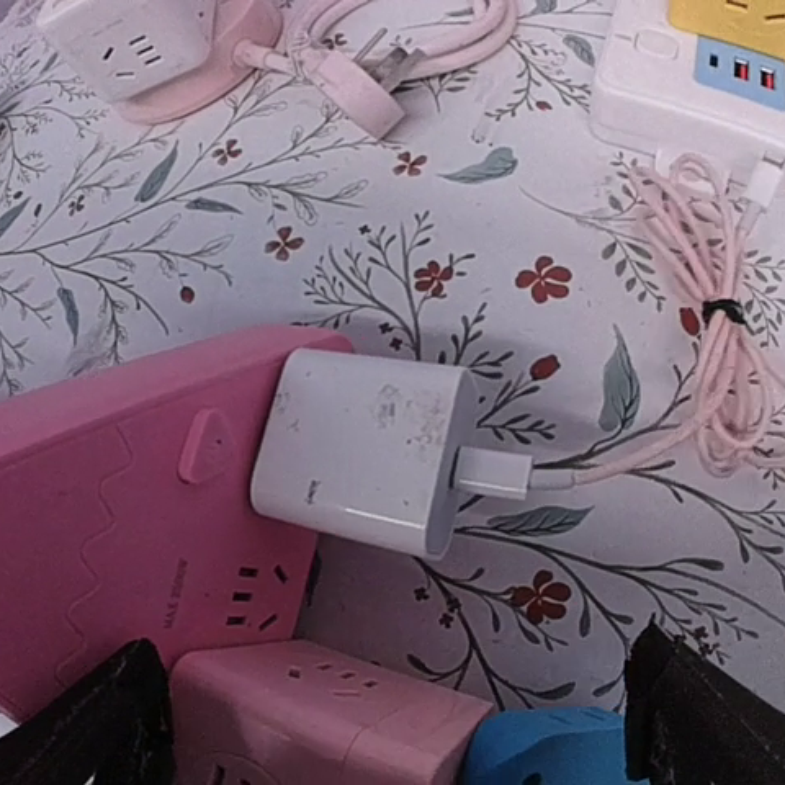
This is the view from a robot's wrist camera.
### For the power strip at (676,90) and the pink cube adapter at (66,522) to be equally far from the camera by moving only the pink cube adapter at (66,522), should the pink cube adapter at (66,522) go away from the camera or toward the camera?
Away from the camera.

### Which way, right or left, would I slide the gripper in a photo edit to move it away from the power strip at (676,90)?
Left.

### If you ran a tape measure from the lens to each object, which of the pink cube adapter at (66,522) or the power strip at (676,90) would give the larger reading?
The power strip.

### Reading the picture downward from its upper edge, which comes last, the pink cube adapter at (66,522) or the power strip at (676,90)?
The pink cube adapter.

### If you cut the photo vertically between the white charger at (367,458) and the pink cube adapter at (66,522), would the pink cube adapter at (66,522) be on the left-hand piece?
Yes.

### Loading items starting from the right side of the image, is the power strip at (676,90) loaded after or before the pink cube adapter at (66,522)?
Before.

